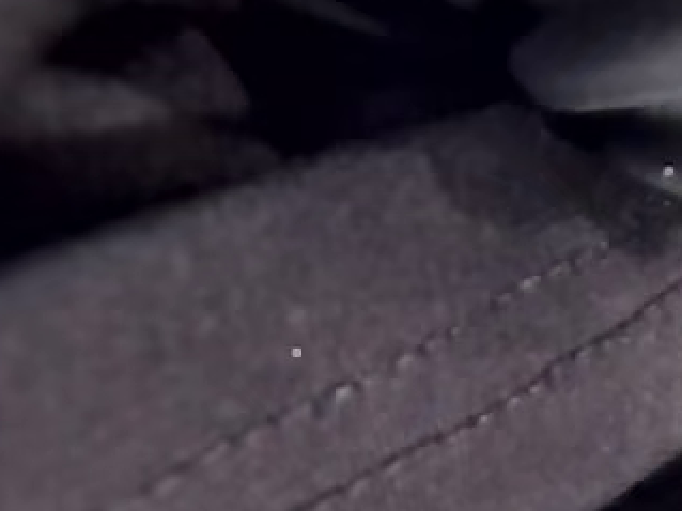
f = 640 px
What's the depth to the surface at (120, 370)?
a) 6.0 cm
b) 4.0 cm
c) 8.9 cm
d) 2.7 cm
a
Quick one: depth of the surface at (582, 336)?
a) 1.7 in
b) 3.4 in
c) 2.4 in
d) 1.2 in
c
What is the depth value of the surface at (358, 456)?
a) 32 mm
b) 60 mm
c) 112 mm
b
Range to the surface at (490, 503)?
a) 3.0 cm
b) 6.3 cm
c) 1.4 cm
b
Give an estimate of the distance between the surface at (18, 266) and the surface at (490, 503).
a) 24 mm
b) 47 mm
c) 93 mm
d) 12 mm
b
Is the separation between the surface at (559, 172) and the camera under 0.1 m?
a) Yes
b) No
a
